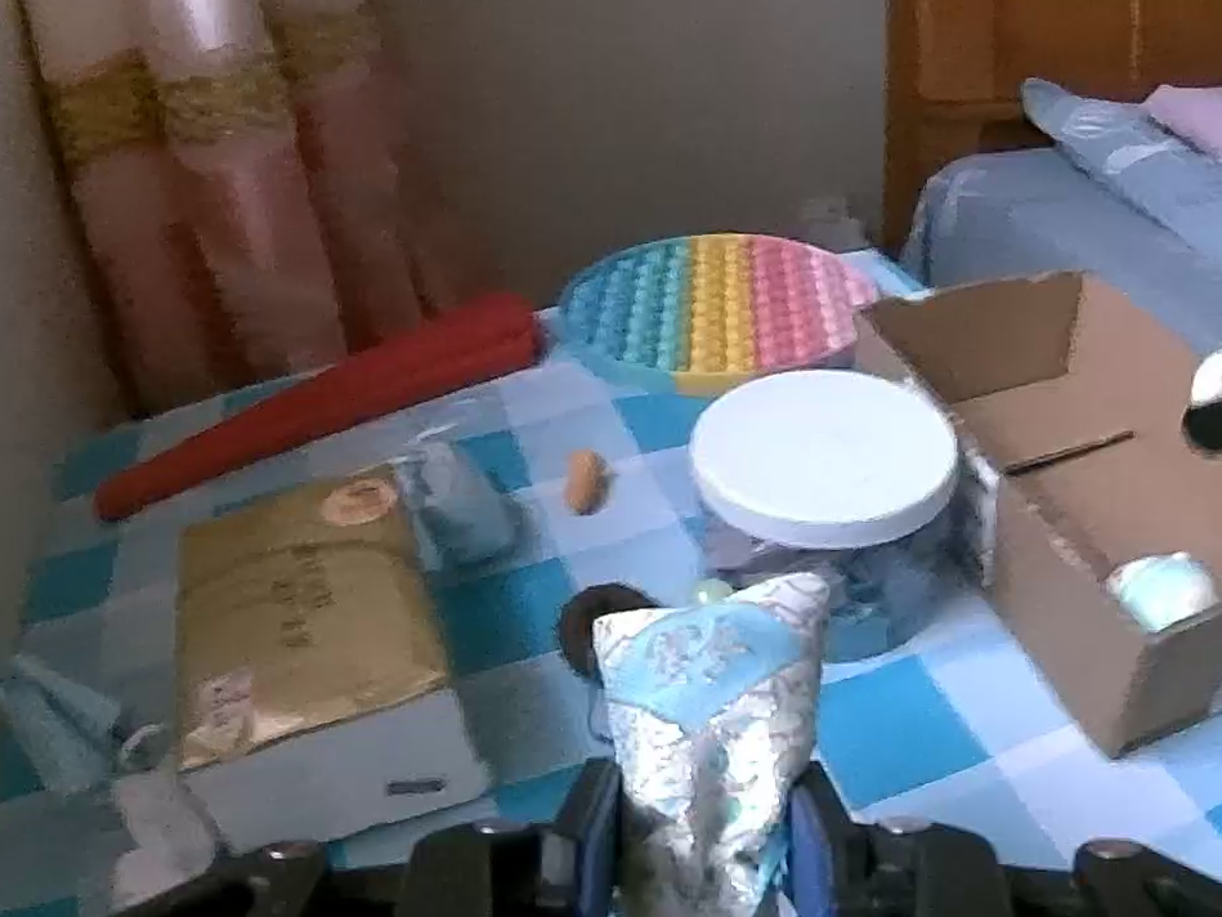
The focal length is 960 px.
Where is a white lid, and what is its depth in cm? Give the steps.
Pixel: (814, 460)
Endpoints: (692, 459), (957, 459)
Size in the image = 957 - 692 = 265 px
Physical size ≈ 9.8 cm
Depth = focal length · physical size / size in the image = 960 · 9.8 / 265 = 35.5 cm
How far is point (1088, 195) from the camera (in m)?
1.07
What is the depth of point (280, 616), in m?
0.31
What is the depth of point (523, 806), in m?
0.32
